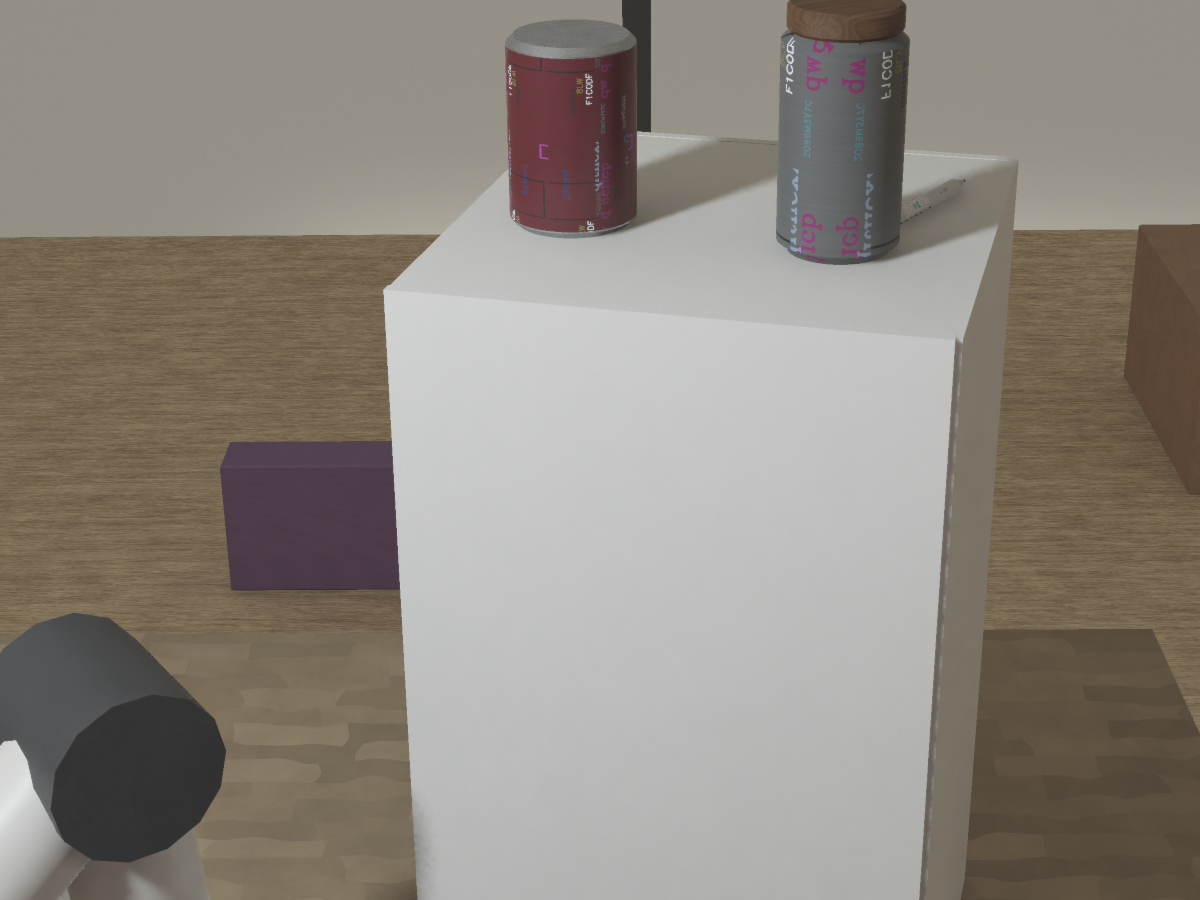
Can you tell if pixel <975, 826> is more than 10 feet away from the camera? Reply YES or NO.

NO

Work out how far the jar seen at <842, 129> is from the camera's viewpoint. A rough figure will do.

The distance between the camera and the jar seen at <842, 129> comes out to 4 feet.

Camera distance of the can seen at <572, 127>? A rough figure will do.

From where the picture was taken, the can seen at <572, 127> is about 4 feet away.

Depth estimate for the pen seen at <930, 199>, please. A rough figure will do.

The range from the camera to the pen seen at <930, 199> is 4 feet.

